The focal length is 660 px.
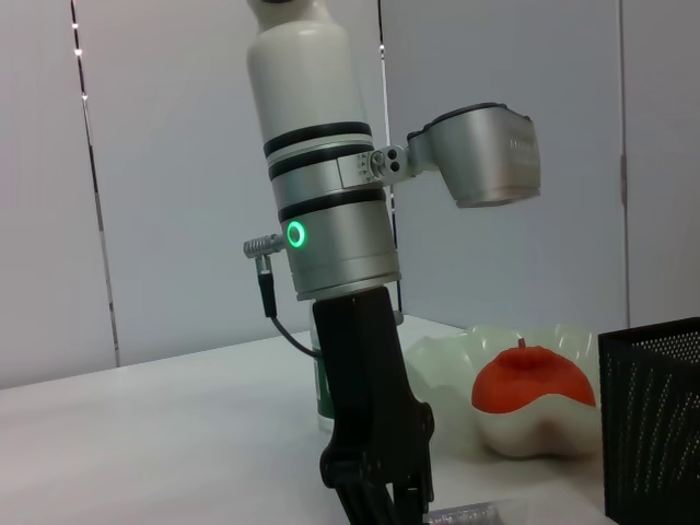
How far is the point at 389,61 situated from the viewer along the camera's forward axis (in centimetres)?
96.2

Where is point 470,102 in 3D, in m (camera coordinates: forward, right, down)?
(0.821, 0.140, -0.200)

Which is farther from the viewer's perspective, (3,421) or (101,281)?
(101,281)

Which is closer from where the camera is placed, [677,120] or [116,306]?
[677,120]

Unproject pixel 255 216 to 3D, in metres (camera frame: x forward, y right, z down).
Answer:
(0.915, -0.141, -0.066)

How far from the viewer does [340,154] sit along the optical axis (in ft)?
1.053

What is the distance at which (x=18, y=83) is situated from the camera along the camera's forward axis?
0.773 metres

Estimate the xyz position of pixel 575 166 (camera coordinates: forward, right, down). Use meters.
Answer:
(0.689, 0.226, -0.101)

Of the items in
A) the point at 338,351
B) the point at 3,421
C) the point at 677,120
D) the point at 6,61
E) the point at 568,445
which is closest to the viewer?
the point at 338,351

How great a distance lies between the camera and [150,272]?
861mm

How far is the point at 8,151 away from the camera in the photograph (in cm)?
77.6

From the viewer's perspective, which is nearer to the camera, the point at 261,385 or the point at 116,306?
the point at 261,385

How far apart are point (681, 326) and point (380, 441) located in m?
0.202

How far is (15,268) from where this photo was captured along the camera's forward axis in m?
0.794

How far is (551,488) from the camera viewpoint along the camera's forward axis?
0.435 meters

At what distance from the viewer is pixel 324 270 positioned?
12.68 inches

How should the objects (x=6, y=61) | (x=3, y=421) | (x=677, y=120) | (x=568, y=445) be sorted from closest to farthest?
(x=568, y=445), (x=677, y=120), (x=3, y=421), (x=6, y=61)

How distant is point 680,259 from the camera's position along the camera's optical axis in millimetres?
599

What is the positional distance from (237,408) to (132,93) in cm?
43.2

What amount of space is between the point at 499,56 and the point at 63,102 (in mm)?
516

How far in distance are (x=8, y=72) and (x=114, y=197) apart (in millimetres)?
180

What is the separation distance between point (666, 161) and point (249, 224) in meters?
0.529

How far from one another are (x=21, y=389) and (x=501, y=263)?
580 millimetres
